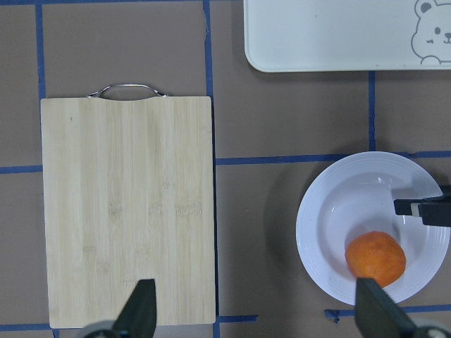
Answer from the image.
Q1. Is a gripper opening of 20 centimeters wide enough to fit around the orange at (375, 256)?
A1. Yes.

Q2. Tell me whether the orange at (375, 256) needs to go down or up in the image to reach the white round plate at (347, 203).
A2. Up.

